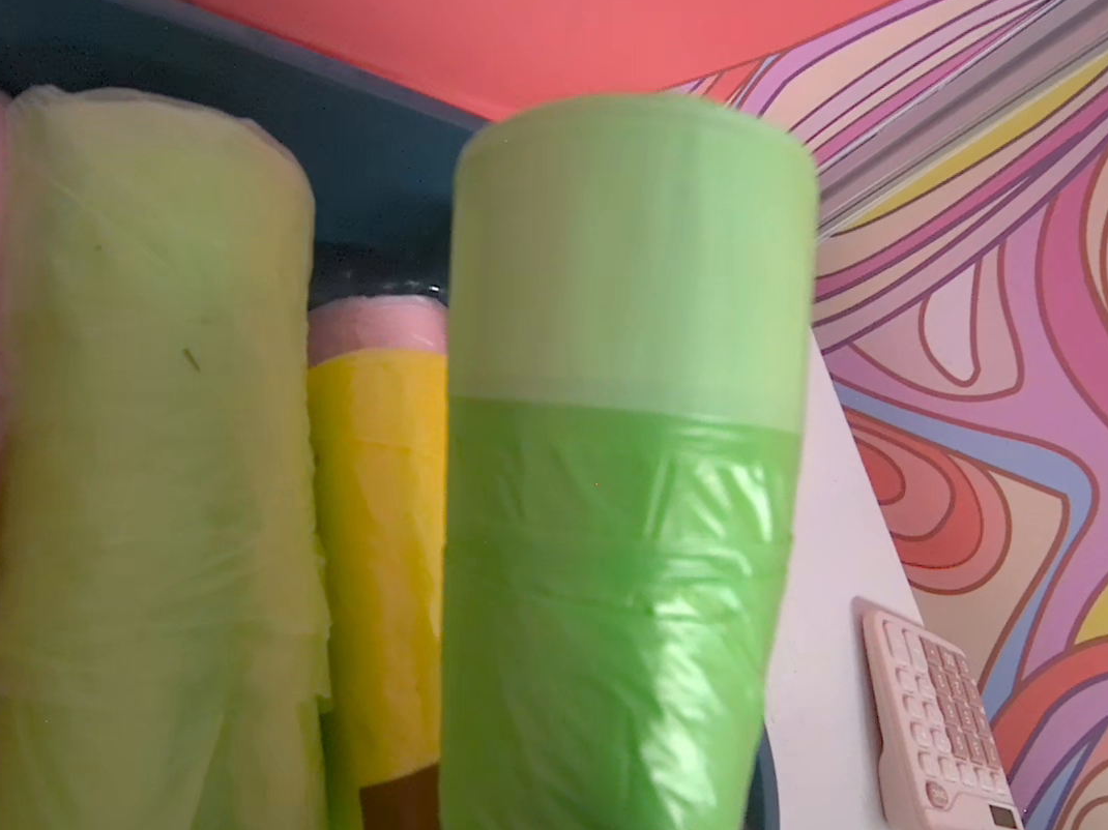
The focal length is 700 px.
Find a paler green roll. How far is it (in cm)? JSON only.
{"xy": [631, 288], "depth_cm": 6.5}
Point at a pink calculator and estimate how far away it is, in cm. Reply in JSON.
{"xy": [949, 800], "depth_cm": 37.0}
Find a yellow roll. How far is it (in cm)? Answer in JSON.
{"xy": [375, 391], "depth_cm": 15.1}
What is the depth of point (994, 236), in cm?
47.8
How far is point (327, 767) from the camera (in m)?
0.139
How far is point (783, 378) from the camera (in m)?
0.071
